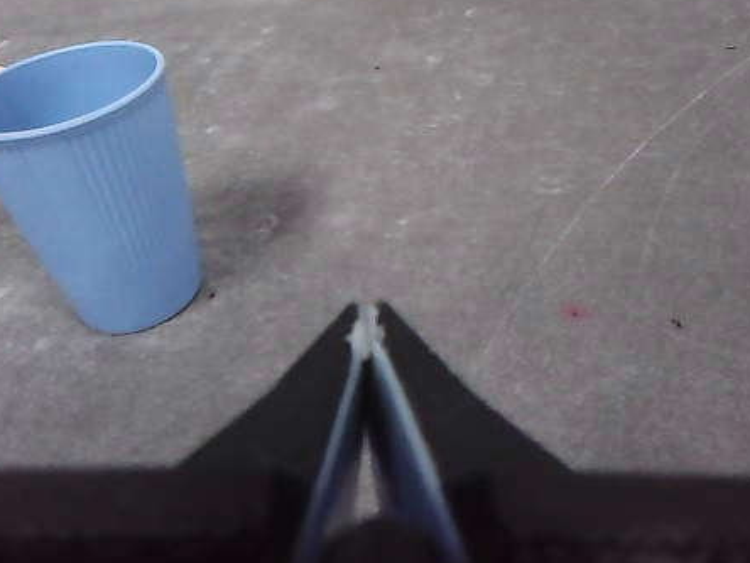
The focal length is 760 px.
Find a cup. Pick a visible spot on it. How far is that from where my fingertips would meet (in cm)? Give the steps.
Where the fingertips would meet: at (367, 322), depth ~ 13.4 cm
Cup: at (71, 136), depth ~ 24.3 cm
Ahead = object depth - fingertip depth = 24.3 - 13.4 = 10.9 cm
Right of the fingertips ~ -9.4 cm
Down from the fingertips ~ -3.8 cm
Distance = sqrt(ahead**2 + right**2 + down**2) = sqrt(10.9**2 + (-9.4)**2 + (-3.8)**2) = 14.9 cm
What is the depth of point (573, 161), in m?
0.39
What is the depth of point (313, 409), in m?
0.09
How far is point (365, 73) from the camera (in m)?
0.52
